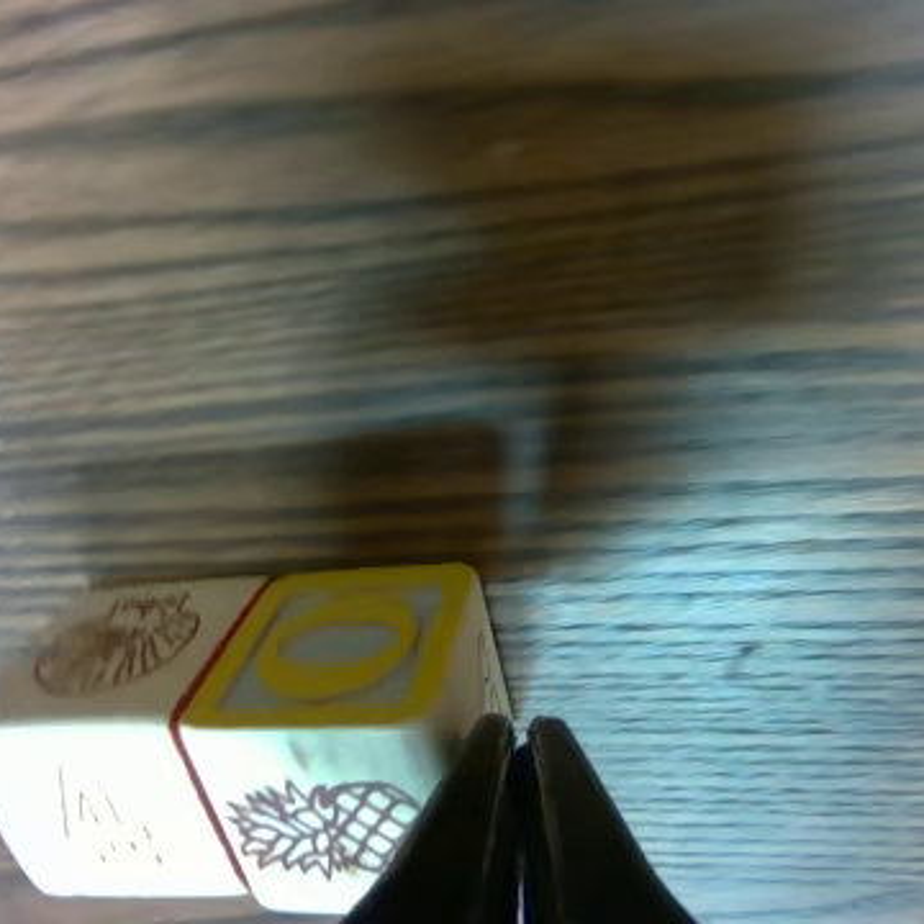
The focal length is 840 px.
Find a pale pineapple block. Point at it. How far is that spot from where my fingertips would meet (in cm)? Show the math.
Where the fingertips would meet: at (514, 765), depth ≈ 9.5 cm
Pale pineapple block: at (350, 689), depth ≈ 9.4 cm
Forward = object depth - fingertip depth = 9.4 - 9.5 = -0.1 cm
Right of the fingertips ≈ -1.8 cm
Down from the fingertips ≈ -0.9 cm
Total distance = √(forward² + right² + down²) = √((-0.1)² + (-1.8)² + (-0.9)²) = 2.0 cm
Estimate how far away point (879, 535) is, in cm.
10.3
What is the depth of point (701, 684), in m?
0.117
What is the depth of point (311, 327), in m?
0.100
